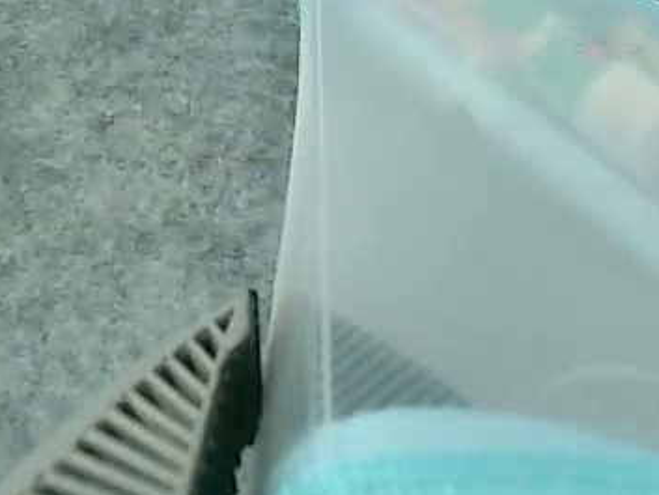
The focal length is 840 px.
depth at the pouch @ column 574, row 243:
0.218 metres
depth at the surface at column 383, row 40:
0.244 metres
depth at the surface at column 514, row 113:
0.236 metres
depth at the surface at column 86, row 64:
0.239 metres
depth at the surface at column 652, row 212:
0.226 metres
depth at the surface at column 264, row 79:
0.242 metres
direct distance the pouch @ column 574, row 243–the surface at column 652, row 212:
0.026 metres
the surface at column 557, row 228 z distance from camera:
0.220 metres
